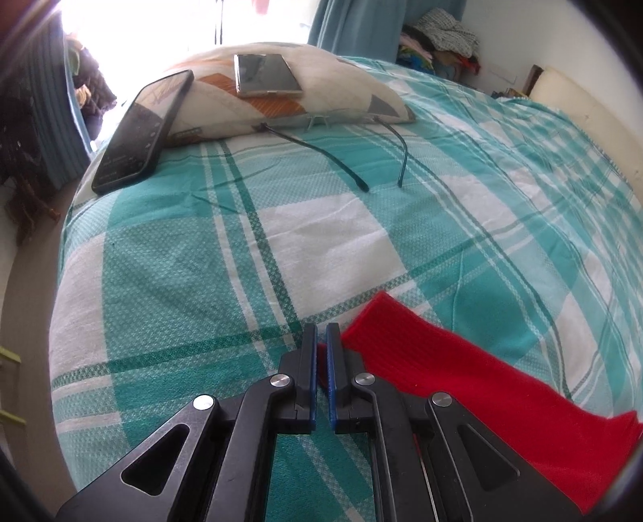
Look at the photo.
I need the actual distance from the surface at (262, 363) to the pillow at (342, 86), not the on-screen one.
A) 16 centimetres
B) 31 centimetres
C) 8 centimetres
B
Looking at this photo, what's the depth of the surface at (404, 151)?
A) 23 centimetres
B) 42 centimetres
C) 12 centimetres
D) 78 centimetres
A
From the camera, how far is the pillow at (342, 86)?
A) 25 centimetres
B) 13 centimetres
C) 6 centimetres
A
